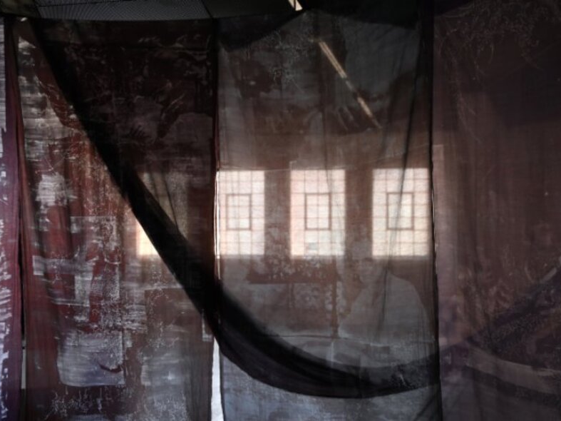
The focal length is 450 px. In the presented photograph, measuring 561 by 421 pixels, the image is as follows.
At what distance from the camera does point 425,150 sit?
1.98 m

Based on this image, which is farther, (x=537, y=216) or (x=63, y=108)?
(x=63, y=108)

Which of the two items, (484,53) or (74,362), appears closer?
(484,53)

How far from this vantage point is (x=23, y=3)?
2516 millimetres

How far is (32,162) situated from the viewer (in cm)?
225

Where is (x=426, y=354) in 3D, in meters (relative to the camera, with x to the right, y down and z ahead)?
(0.65, 0.64, 2.01)

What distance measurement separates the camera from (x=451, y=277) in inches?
76.1

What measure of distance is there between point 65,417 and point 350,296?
1553 mm

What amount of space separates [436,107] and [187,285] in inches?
56.0

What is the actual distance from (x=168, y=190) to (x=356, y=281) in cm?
101

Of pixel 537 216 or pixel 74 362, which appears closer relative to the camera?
pixel 537 216

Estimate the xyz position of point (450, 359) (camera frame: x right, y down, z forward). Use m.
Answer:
(0.73, 0.64, 1.94)

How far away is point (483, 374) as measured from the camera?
6.12ft

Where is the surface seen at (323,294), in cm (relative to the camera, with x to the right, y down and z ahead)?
(20, 39, 210)

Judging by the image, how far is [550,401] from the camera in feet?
5.68

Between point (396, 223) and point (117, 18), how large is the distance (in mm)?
1989

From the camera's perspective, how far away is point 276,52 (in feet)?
7.09

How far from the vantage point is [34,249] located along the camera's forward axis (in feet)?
7.40

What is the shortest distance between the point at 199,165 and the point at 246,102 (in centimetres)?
39

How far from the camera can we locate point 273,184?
215 centimetres

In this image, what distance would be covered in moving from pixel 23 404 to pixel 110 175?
49.3 inches
